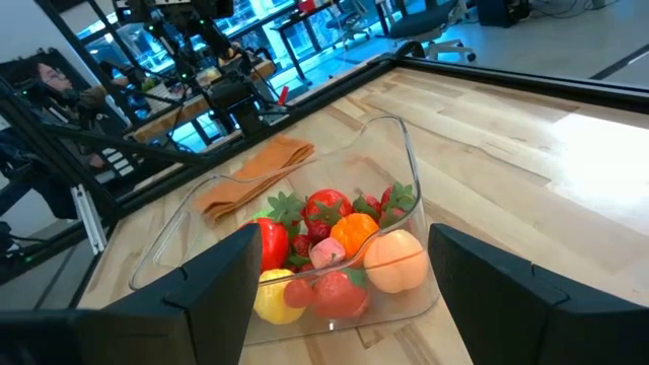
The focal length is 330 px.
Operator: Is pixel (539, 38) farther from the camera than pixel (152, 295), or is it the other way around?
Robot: pixel (539, 38)
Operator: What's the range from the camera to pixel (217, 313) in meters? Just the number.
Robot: 0.07
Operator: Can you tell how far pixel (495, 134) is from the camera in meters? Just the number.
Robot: 0.41
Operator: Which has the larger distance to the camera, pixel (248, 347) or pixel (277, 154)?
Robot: pixel (277, 154)
